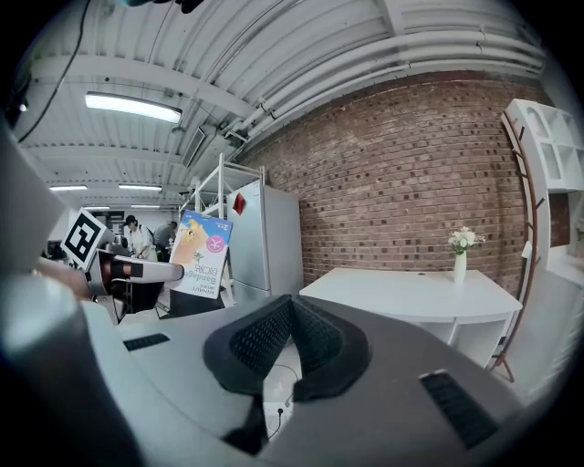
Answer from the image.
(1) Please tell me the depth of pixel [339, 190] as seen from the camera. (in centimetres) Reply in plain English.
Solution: Pixel [339, 190] lies at roughly 124.0 cm from the camera.
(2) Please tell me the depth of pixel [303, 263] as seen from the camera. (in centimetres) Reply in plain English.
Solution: Pixel [303, 263] lies at roughly 152.5 cm from the camera.
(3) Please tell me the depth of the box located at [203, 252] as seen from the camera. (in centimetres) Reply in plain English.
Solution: The box located at [203, 252] lies at roughly 19.8 cm from the camera.
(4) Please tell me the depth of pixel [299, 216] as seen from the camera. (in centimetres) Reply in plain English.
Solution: Pixel [299, 216] lies at roughly 153.5 cm from the camera.
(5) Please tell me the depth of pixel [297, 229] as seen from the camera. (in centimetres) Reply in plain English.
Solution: Pixel [297, 229] lies at roughly 140.3 cm from the camera.
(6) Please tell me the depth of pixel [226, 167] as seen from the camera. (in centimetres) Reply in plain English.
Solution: Pixel [226, 167] lies at roughly 146.3 cm from the camera.
